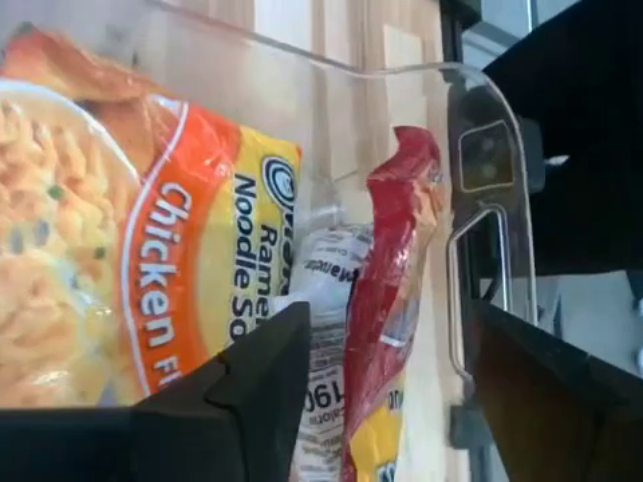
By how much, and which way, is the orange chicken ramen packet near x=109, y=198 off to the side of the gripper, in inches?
2.9 in to the left
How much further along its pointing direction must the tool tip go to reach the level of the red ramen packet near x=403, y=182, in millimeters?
18 mm
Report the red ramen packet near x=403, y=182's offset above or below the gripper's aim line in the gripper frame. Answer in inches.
1.2 in up
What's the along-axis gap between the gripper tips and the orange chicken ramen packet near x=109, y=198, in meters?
0.010 m
